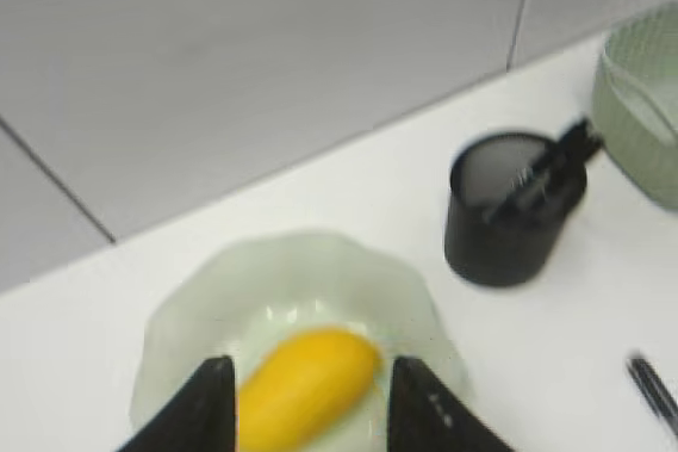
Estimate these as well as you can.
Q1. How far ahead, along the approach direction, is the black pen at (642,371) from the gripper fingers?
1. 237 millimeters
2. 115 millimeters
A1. 1

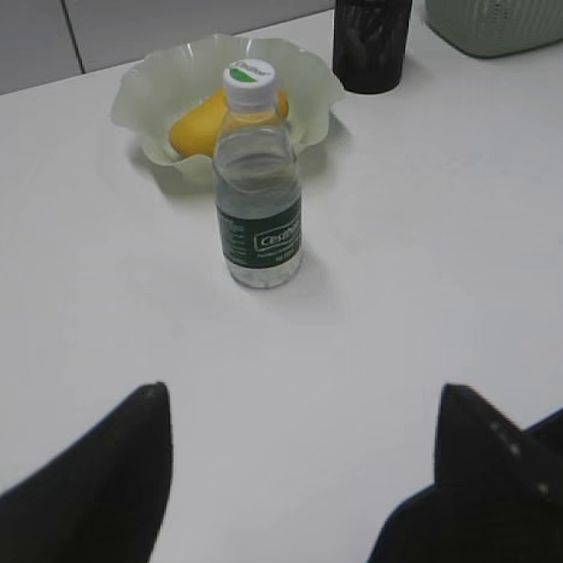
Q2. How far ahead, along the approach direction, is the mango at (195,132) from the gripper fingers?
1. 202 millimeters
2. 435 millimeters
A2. 2

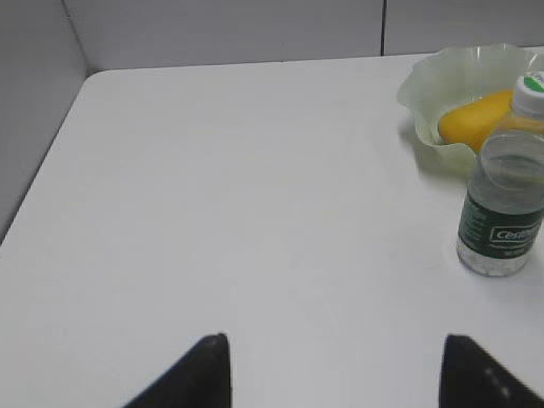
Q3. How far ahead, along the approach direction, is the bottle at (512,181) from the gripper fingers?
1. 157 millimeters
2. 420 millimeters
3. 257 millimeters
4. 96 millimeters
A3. 3

